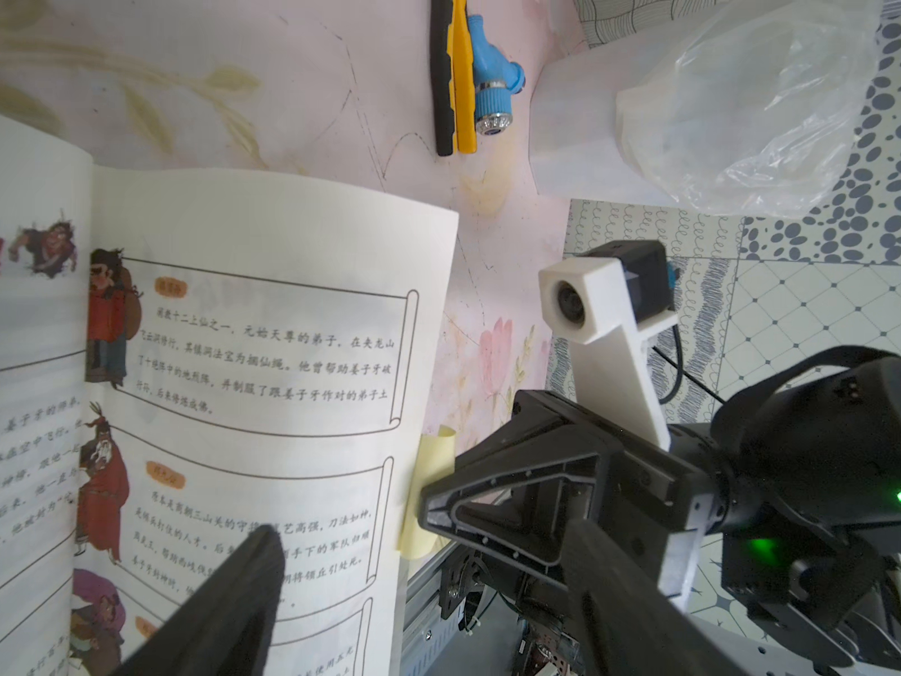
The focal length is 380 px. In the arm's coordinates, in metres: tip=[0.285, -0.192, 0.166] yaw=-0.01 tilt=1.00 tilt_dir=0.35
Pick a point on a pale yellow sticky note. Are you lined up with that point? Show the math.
Pale yellow sticky note: at (418, 543)
Going straight down, the gripper lands at: (280, 471)
Error right in the picture ≈ 0.050 m
Error up in the picture ≈ -0.048 m
Picture right, in the arm's axes = (cos(yaw), sin(yaw)) = (cos(-0.01), sin(-0.01)) = (1.000, -0.010)
Picture up, in the arm's axes = (-sin(yaw), cos(yaw)) = (0.010, 1.000)
Move = error right × picture right + error up × picture up = 0.050 × (1.000, -0.010) + (-0.048) × (0.010, 1.000) = (0.050, -0.049) m
Goal = tip + move = (0.285, -0.192) + (0.050, -0.049) = (0.335, -0.241) m
Distance to move = √(0.050² + (-0.049)²) = 0.070 m
Lined up (within 0.02 m)? 0.070 ≥ 0.02, so no
